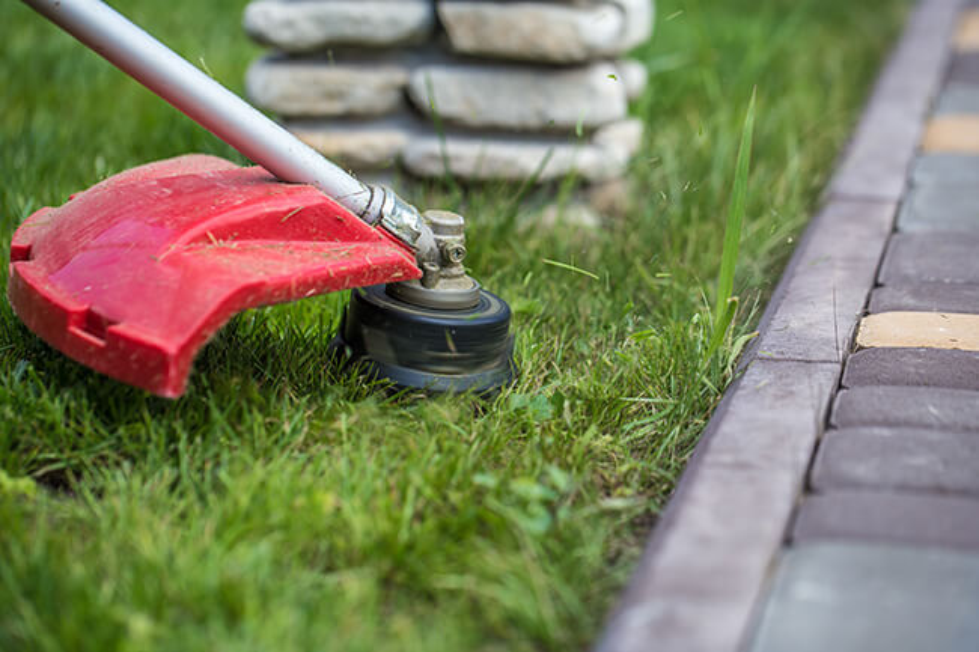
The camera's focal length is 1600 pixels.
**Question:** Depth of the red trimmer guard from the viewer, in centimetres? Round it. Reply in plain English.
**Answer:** In this image, the depth of the red trimmer guard is roughly 98 cm.

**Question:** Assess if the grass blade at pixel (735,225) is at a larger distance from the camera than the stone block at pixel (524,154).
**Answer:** no

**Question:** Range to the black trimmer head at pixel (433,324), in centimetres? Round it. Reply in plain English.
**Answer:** Along the camera's viewing axis, the black trimmer head at pixel (433,324) is 107 cm out.

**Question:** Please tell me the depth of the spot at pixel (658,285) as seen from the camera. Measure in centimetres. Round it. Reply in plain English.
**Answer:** The spot at pixel (658,285) is at a depth of 134 cm.

